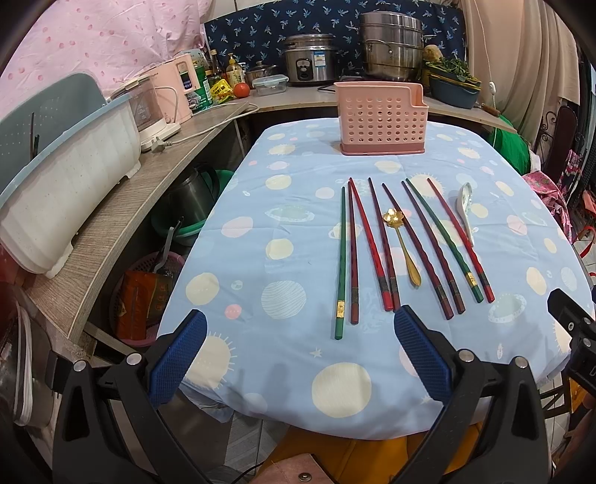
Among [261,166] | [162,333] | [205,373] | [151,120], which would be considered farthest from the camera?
[151,120]

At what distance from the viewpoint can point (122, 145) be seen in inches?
12.79

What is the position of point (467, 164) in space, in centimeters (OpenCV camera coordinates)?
(35.7, -16.2, 36.7)

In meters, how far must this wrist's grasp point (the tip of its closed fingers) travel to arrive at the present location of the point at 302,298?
0.107

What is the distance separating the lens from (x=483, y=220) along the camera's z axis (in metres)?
0.264

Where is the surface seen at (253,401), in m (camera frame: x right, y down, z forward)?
(-0.041, 0.144, 0.167)

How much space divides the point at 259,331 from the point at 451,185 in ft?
1.225

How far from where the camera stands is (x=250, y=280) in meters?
0.259

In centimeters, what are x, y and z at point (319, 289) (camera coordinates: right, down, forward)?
(2.2, 5.1, 24.0)

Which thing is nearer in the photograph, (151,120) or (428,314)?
(428,314)

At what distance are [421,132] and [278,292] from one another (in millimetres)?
415

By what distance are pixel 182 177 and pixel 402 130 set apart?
22.93 inches

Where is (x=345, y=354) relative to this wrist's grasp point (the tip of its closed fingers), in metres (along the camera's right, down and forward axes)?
(0.043, 0.069, 0.058)

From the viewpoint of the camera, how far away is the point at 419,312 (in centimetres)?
20.1

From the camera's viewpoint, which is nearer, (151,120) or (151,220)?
(151,120)

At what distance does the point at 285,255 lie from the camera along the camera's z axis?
27.7 cm

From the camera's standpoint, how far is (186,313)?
0.776ft

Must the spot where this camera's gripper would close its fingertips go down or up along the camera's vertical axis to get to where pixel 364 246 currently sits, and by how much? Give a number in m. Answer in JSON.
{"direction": "up", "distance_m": 0.029}

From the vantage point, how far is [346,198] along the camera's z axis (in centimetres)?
33.6

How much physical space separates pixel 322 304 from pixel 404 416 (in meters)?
0.140

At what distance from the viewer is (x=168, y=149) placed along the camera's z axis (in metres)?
0.449

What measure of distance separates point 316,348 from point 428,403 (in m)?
0.121

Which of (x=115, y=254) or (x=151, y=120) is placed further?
(x=151, y=120)

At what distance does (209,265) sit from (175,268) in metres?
0.352

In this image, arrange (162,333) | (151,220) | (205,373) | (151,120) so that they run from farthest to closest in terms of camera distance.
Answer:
(151,220)
(151,120)
(162,333)
(205,373)

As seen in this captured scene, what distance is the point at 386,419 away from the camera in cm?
14.0

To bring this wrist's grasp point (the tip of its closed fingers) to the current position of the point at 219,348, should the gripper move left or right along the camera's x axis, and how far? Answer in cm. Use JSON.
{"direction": "left", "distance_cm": 8.0}
